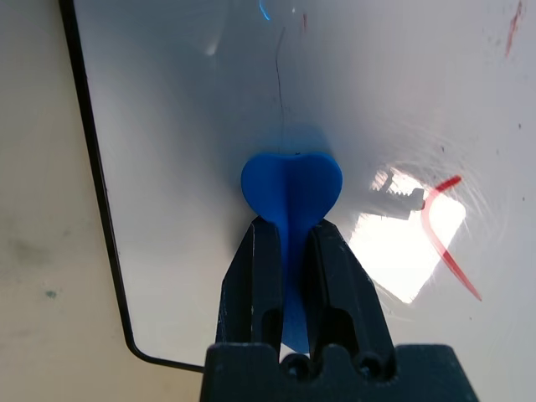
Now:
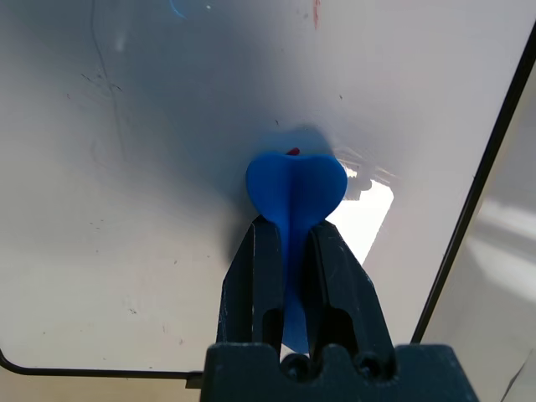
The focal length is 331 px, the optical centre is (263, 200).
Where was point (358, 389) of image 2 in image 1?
on the gripper
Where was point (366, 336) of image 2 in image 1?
on the gripper
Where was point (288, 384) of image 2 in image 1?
on the gripper
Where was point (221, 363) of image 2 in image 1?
on the gripper
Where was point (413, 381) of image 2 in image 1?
on the gripper
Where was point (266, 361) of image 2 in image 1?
on the gripper
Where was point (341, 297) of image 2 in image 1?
on the gripper
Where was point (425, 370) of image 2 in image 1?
on the gripper
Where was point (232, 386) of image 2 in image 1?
on the gripper
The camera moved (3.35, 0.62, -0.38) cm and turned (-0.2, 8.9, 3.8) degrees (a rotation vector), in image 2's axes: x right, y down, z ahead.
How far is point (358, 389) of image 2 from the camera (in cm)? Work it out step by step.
Match in image 1: it moves with the camera, so can't triangulate
Depth ≈ 5.8 cm
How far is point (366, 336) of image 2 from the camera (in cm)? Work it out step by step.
Match in image 1: it moves with the camera, so can't triangulate
Depth ≈ 7.3 cm
